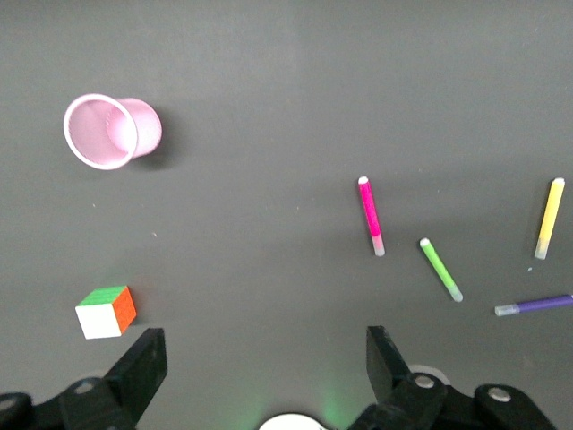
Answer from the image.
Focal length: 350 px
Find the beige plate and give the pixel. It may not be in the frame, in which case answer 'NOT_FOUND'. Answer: NOT_FOUND
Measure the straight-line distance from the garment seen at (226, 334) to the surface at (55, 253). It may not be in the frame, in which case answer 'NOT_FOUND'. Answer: NOT_FOUND
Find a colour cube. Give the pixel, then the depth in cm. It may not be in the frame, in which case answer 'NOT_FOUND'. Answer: (106, 312), 55.2 centimeters
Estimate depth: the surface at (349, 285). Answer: 59.5 centimeters
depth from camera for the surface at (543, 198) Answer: 54.2 centimeters
